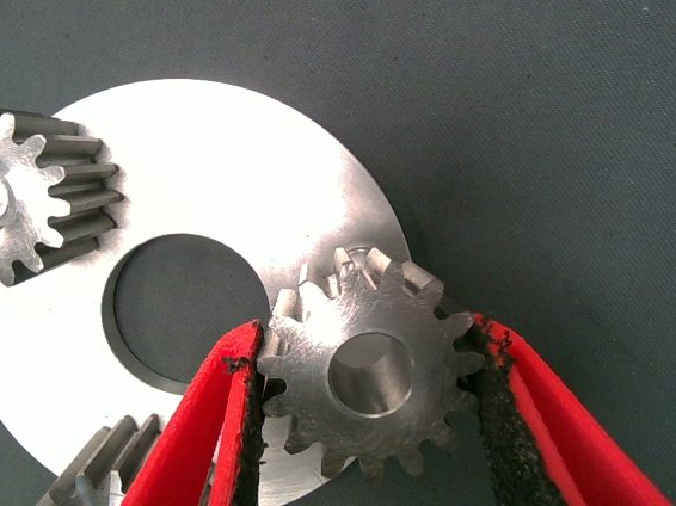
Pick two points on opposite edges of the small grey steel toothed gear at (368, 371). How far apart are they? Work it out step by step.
Real size: about 4.2 cm
Endpoints: (329, 476), (410, 262)
Size in pixels = sqrt((410 - 329)^2 + (476 - 262)^2) = 229 px
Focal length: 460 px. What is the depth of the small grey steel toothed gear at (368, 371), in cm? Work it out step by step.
Depth = focal length * real size / size in pixels = 460 * 4.2 / 229 = 8.4 cm
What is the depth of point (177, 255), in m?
0.139
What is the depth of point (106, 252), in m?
0.133
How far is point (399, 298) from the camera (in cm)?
8.0
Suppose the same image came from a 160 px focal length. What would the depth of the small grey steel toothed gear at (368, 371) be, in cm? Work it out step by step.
Depth = focal length * real size / size in pixels = 160 * 4.2 / 229 = 2.9 cm
